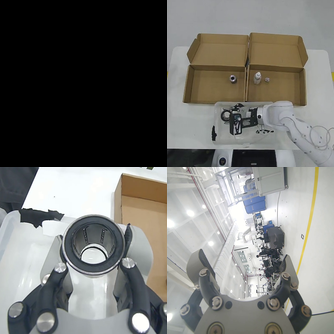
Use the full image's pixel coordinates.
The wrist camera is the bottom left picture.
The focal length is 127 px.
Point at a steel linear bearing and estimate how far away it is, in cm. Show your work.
Location: (92, 269)
Endpoints: (77, 271), (109, 218)
Span in the image = sqrt((109 - 77)^2 + (271 - 218)^2) = 62 px
Physical span: about 5.2 cm
Depth = focal length * physical span / span in the image = 127 * 5.2 / 62 = 10.7 cm
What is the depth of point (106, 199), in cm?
36.6
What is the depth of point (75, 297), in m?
0.243
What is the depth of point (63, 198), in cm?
34.0
